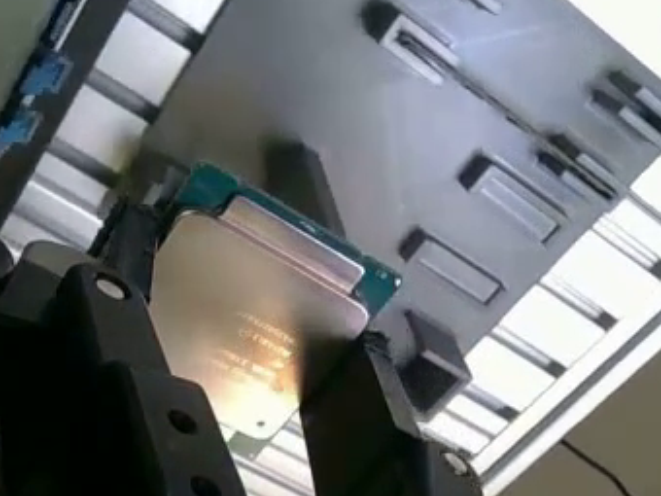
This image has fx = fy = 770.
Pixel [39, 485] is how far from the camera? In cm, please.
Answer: 8
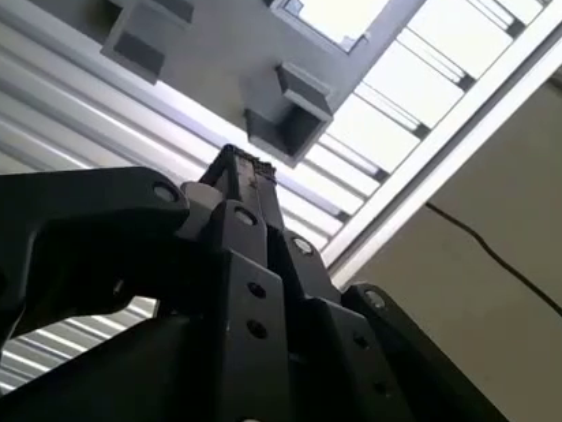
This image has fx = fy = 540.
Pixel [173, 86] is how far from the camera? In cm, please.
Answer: 32
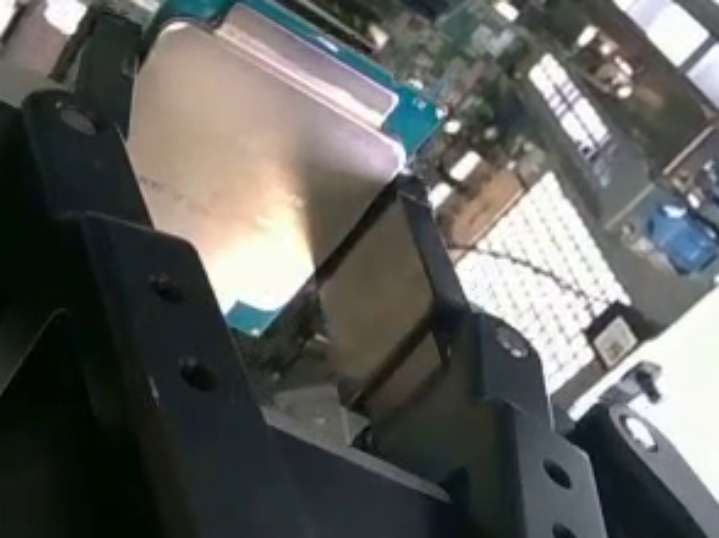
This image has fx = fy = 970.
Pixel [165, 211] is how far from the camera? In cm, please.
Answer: 14
